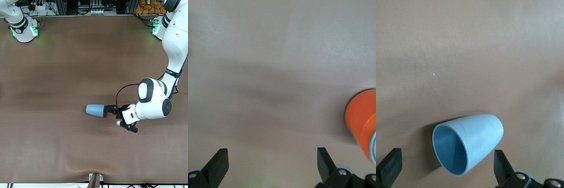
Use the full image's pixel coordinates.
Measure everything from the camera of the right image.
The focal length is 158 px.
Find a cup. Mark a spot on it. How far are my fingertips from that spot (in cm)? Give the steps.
Where the fingertips would meet: pixel (448, 158), depth ≈ 16.4 cm
Cup: pixel (468, 142), depth ≈ 19.6 cm
Ahead = object depth − fingertip depth = 19.6 − 16.4 = 3.2 cm
Right of the fingertips ≈ 2.4 cm
Down from the fingertips ≈ -0.8 cm
Straight-line distance = √(ahead² + right² + down²) = √(3.2² + 2.4² + (-0.8)²) = 4.1 cm
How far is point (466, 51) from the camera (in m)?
0.27
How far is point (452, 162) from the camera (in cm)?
23.1
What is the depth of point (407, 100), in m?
0.22
